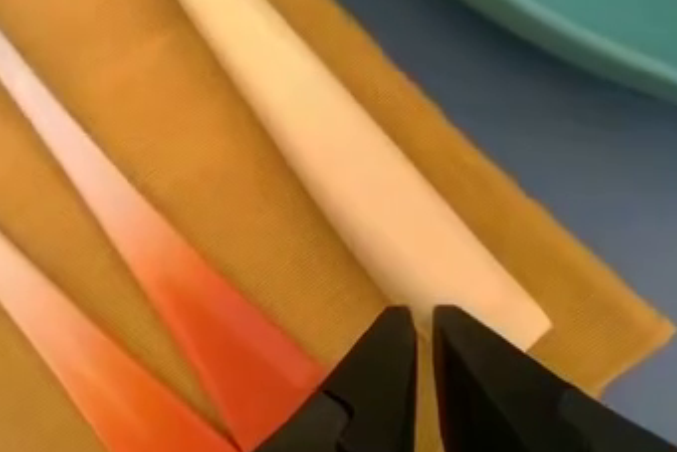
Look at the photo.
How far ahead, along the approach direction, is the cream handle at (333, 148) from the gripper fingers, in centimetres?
1.8cm.
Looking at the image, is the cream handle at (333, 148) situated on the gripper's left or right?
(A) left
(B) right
(A) left
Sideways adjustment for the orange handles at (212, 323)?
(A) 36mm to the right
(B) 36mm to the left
(B) 36mm to the left
